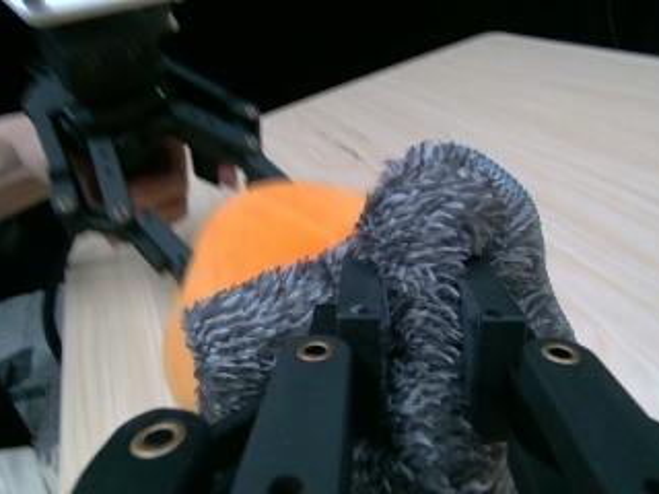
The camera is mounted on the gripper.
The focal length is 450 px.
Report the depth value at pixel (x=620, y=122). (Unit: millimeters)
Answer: 360 millimeters
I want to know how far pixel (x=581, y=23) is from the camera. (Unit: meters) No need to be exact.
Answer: 1.32 meters
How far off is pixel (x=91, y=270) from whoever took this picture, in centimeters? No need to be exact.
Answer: 36 centimeters
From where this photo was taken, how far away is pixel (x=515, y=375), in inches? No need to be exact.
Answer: 3 inches
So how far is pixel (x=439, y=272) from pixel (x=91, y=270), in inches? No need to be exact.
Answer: 14 inches
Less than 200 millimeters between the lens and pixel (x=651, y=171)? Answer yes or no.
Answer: no
